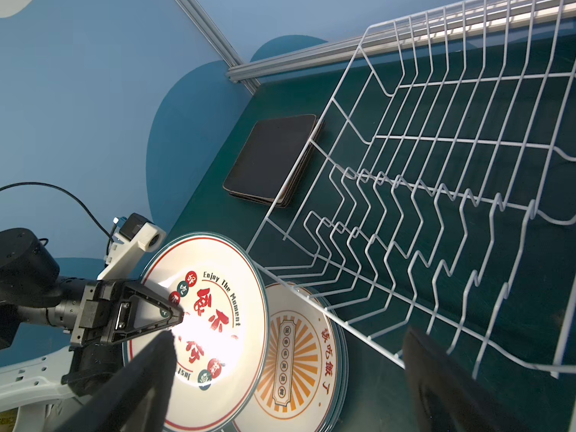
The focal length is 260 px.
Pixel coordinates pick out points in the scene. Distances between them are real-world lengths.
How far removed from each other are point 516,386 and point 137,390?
0.342 m

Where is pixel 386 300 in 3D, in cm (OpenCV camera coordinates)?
(13.2, 10.4, 35.9)

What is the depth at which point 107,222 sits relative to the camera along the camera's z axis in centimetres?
71.4

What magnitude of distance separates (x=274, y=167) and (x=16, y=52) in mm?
597

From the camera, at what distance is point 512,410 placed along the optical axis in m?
0.265

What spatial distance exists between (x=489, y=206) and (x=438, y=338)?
6.44 inches

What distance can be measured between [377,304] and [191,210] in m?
0.588

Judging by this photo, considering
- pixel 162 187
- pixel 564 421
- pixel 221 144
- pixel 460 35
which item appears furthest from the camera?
pixel 221 144

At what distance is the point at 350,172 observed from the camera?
473 millimetres

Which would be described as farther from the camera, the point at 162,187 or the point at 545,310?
the point at 162,187

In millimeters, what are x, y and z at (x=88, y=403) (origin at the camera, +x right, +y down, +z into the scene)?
(-52, 45, 70)

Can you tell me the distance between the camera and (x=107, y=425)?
70 millimetres

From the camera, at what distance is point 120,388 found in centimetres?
7.5

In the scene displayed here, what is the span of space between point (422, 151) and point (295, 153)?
237 mm

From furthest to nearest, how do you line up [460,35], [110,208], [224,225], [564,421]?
[110,208] > [224,225] > [460,35] > [564,421]

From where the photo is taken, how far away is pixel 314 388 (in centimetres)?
35.4

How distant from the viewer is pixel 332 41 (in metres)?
0.560

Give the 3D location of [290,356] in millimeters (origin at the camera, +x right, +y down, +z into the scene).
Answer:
(4, 187, 389)

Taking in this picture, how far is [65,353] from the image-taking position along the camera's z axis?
0.436 meters

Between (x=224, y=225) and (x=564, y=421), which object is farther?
(x=224, y=225)

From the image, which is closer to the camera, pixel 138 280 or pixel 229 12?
pixel 138 280

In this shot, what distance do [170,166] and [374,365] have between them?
28.72 inches

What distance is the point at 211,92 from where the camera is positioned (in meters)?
0.816
